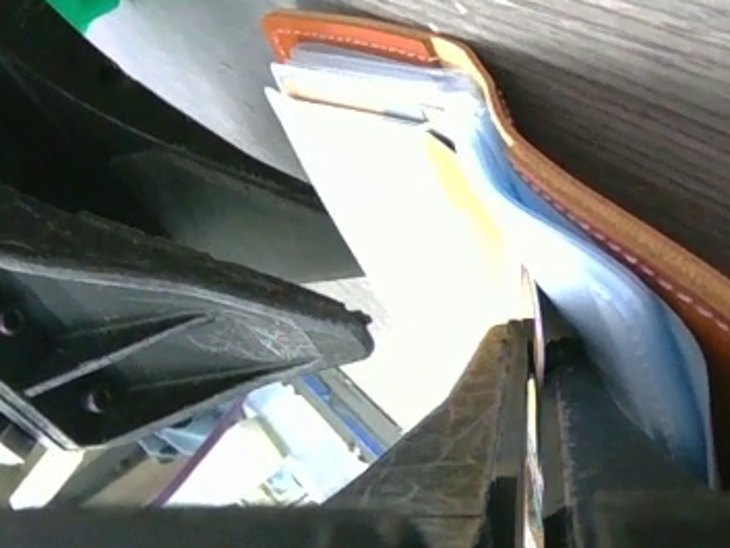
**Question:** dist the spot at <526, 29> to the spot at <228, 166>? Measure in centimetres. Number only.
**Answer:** 12.0

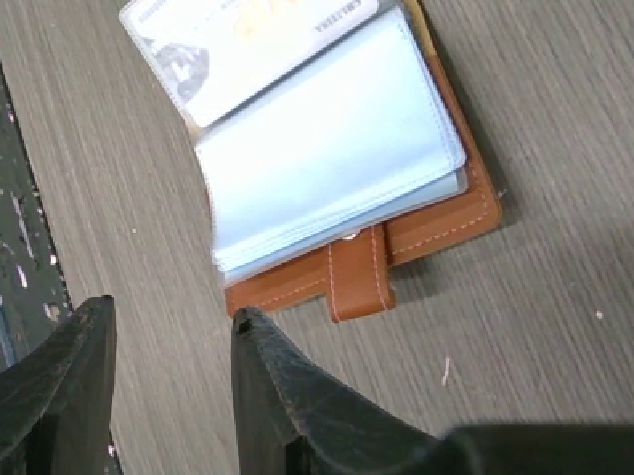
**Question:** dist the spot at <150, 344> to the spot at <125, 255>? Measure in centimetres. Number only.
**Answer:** 4.3

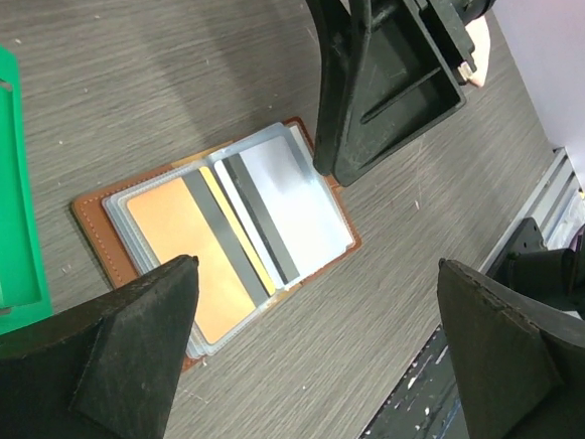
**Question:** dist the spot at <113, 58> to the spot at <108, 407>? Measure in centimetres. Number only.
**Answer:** 21.1

